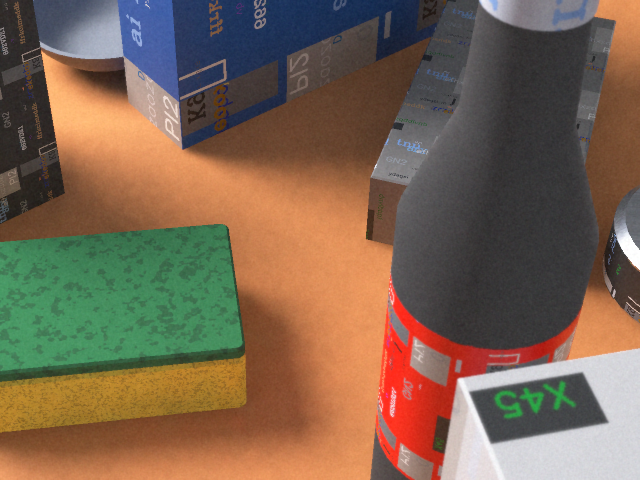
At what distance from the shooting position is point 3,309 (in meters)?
0.44

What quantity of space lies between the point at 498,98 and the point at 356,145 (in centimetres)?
29.5

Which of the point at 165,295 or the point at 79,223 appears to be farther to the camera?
the point at 79,223

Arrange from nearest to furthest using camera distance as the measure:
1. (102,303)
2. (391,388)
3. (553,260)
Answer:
(553,260) → (391,388) → (102,303)

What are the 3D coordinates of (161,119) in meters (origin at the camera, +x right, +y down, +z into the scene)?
(-0.081, -0.062, 0.580)

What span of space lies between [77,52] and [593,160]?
287 millimetres

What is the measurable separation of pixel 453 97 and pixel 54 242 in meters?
0.20

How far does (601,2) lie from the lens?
692mm

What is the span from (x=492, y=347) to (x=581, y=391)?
7.6 cm

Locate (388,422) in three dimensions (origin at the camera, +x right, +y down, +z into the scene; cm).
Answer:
(2.3, 6.2, 38.2)

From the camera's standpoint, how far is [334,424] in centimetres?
45.2

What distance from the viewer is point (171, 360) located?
429mm

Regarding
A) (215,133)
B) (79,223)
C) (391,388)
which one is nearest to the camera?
(391,388)

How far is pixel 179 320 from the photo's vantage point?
441 millimetres

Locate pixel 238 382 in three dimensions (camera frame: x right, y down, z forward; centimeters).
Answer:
(-3.2, 5.6, 44.4)

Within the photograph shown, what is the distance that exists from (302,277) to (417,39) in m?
0.20

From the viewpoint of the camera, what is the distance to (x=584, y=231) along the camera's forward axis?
31.9cm

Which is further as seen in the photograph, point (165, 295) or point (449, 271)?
point (165, 295)

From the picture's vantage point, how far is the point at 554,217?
308 millimetres

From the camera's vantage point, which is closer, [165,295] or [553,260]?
[553,260]

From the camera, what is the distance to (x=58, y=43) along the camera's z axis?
634 mm

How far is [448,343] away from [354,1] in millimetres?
307

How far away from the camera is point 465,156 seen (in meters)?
0.30
